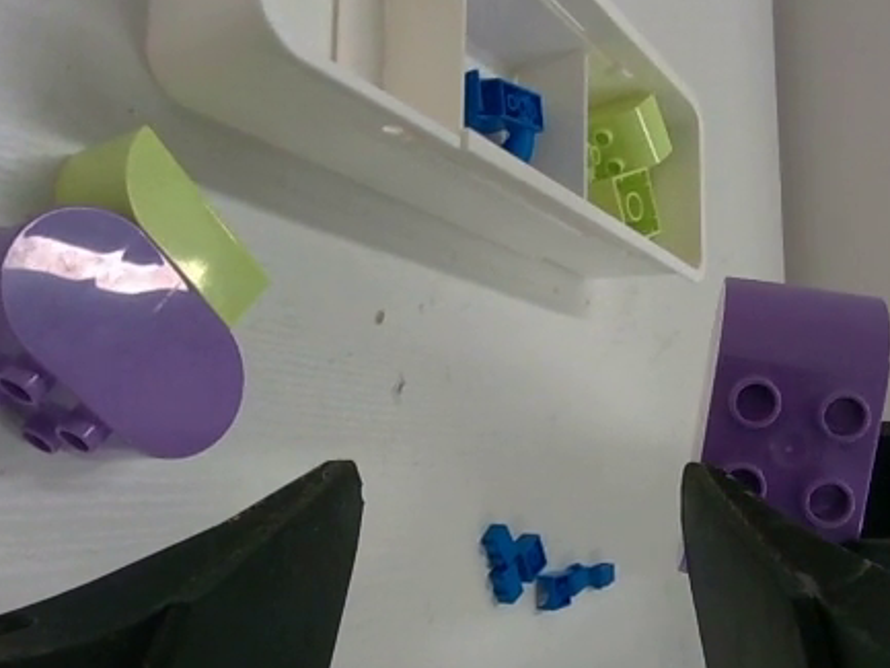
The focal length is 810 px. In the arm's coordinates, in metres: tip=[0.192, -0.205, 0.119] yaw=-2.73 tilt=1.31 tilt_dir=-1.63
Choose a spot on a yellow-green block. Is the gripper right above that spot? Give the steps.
Yellow-green block: at (132, 177)
Spot straight below the gripper: (150, 490)
Error right in the image: about -0.030 m
Error up in the image: about 0.068 m
Image right, in the arm's axes = (cos(yaw), sin(yaw)) = (cos(-2.73), sin(-2.73)) = (-0.916, -0.400)
Image up, in the arm's axes = (-sin(yaw), cos(yaw)) = (0.400, -0.916)
Move = error right * image right + error up * image up = -0.030 * (-0.916, -0.400) + 0.068 * (0.400, -0.916) = (0.055, -0.050) m
Target = tip + move = (0.192, -0.205) + (0.055, -0.050) = (0.247, -0.255) m
Length of the move = sqrt(0.055^2 + (-0.050)^2) = 0.074 m
Lined up (within 0.02 m)? 0.074 >= 0.02, so no
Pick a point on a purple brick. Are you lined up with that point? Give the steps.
Purple brick: at (802, 362)
Spot straight below the gripper: (150, 490)
Error right in the image: about 0.024 m
Error up in the image: about 0.020 m
Image right, in the arm's axes = (cos(yaw), sin(yaw)) = (cos(-2.73), sin(-2.73)) = (-0.916, -0.400)
Image up, in the arm's axes = (-sin(yaw), cos(yaw)) = (0.400, -0.916)
Move = error right * image right + error up * image up = 0.024 * (-0.916, -0.400) + 0.020 * (0.400, -0.916) = (-0.014, -0.028) m
Target = tip + move = (0.192, -0.205) + (-0.014, -0.028) = (0.178, -0.233) m
Length of the move = sqrt((-0.014)^2 + (-0.028)^2) = 0.031 m
Lined up (within 0.02 m)? 0.031 >= 0.02, so no
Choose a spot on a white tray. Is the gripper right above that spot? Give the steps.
White tray: at (323, 13)
Spot straight below the gripper: (150, 490)
Error right in the image: about 0.046 m
Error up in the image: about 0.161 m
Image right, in the arm's axes = (cos(yaw), sin(yaw)) = (cos(-2.73), sin(-2.73)) = (-0.916, -0.400)
Image up, in the arm's axes = (-sin(yaw), cos(yaw)) = (0.400, -0.916)
Move = error right * image right + error up * image up = 0.046 * (-0.916, -0.400) + 0.161 * (0.400, -0.916) = (0.022, -0.166) m
Target = tip + move = (0.192, -0.205) + (0.022, -0.166) = (0.214, -0.371) m
Length of the move = sqrt(0.022^2 + (-0.166)^2) = 0.167 m
Lined up (within 0.02 m)? 0.167 >= 0.02, so no
